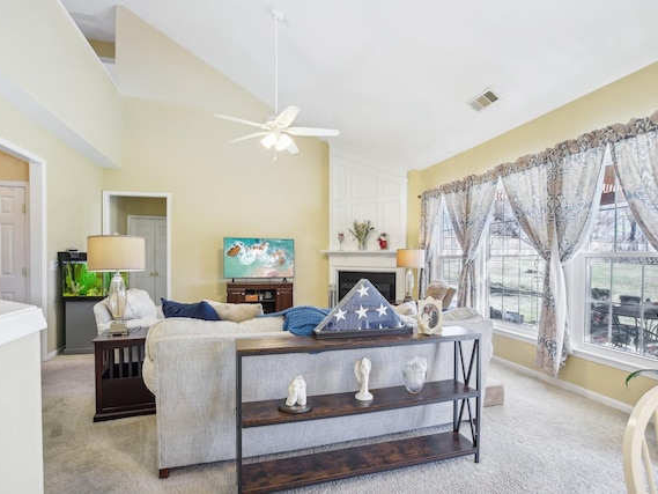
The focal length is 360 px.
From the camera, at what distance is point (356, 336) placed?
2.07 metres

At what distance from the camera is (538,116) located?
3638 millimetres

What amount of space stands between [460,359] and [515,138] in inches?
110

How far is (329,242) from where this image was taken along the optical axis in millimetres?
6282

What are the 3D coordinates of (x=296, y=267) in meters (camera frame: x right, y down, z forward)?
(-0.57, 0.36, 6.25)

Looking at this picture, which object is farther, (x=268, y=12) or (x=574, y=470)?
(x=268, y=12)

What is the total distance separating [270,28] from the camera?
4.33 meters

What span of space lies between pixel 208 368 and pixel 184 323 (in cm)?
30

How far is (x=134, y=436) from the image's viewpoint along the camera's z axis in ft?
7.94

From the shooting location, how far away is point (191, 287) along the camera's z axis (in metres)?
5.91

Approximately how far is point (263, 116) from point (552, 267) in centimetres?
499

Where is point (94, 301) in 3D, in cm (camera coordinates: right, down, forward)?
(-283, 66, 434)

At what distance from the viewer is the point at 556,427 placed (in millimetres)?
2555

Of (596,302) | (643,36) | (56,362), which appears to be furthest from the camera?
(56,362)

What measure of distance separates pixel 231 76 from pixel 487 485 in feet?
20.6

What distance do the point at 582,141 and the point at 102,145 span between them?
5.60 metres

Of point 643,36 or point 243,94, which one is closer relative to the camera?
point 643,36

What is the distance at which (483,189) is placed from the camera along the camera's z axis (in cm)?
438

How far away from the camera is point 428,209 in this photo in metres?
5.62

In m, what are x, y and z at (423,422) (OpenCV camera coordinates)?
(0.65, 1.20, 2.43)

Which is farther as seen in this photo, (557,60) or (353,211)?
(353,211)

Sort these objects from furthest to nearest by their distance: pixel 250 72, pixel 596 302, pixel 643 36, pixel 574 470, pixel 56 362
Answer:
pixel 250 72, pixel 56 362, pixel 596 302, pixel 643 36, pixel 574 470

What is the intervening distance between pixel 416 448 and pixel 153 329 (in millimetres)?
1725
